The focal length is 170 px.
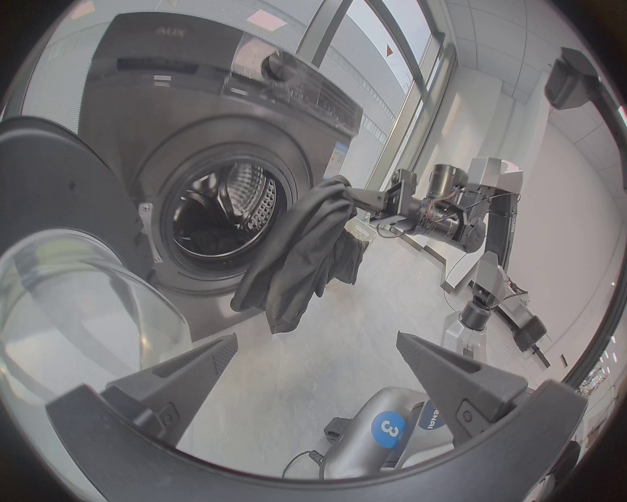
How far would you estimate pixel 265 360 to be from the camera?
559mm

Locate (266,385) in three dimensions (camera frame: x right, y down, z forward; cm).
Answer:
(-16.3, 47.1, 48.2)

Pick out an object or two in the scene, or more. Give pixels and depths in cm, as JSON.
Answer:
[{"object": "garment", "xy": [300, 255], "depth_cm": 22.8}]

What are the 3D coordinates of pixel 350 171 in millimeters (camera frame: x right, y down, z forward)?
(388, -827, 1646)

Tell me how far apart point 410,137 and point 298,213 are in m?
2.312

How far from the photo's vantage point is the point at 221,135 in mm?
232

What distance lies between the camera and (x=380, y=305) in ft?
3.410

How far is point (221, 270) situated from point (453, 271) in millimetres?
2265

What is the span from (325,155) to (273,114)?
190mm

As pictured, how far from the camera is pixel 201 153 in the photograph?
0.228 metres

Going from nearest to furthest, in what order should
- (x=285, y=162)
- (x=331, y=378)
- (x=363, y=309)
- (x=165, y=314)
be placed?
(x=165, y=314) < (x=285, y=162) < (x=331, y=378) < (x=363, y=309)

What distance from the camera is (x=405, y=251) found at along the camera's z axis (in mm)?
2101

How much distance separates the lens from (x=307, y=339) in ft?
2.288

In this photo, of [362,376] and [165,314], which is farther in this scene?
[362,376]

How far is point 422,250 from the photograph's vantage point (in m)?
2.430

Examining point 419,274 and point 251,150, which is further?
point 419,274

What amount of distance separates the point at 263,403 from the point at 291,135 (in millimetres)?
766

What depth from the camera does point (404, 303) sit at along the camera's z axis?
3.784ft
